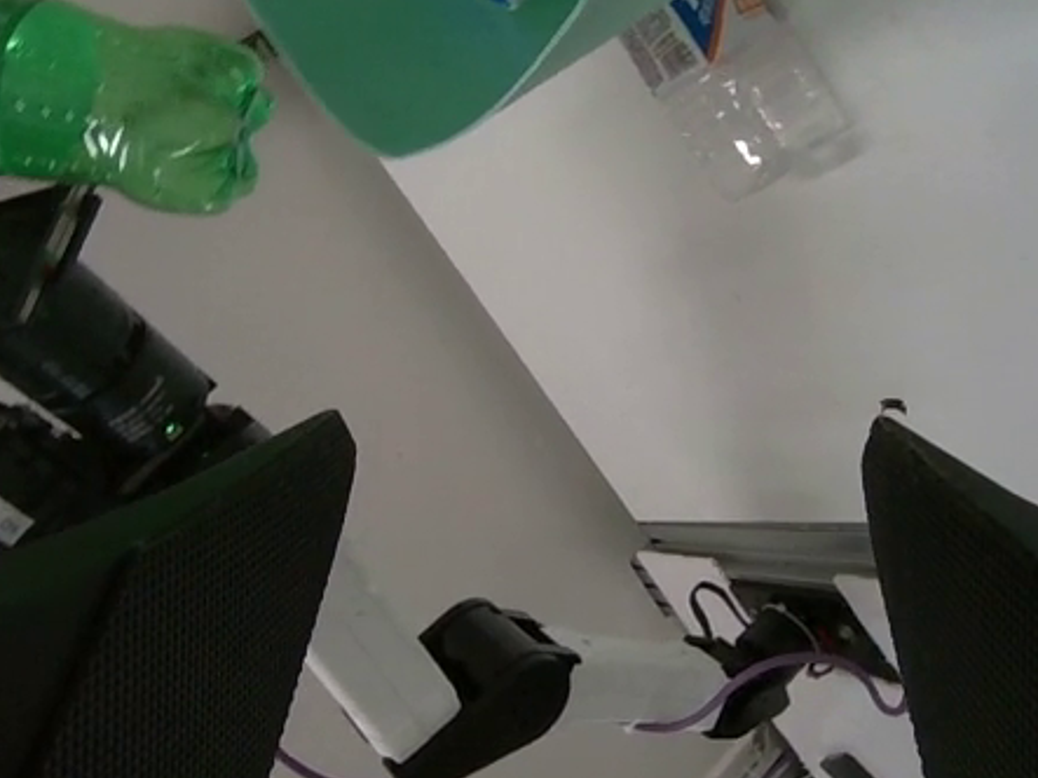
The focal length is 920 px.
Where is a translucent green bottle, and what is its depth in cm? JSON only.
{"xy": [26, 85], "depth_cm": 27.3}
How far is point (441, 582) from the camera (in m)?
1.054
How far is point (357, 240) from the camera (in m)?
1.069
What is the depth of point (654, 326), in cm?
78.0
